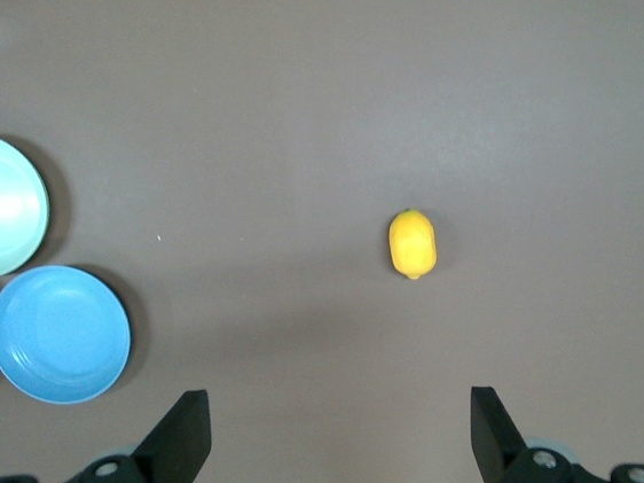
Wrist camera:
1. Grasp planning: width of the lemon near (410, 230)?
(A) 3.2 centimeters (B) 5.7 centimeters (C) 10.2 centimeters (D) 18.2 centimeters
B
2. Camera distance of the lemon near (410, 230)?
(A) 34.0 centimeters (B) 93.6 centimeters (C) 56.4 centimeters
C
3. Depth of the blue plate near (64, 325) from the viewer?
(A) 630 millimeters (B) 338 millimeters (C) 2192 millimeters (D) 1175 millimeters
A
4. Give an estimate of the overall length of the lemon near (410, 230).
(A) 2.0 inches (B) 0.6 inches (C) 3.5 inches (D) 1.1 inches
C
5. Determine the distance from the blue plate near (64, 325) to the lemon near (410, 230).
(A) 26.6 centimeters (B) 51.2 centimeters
B
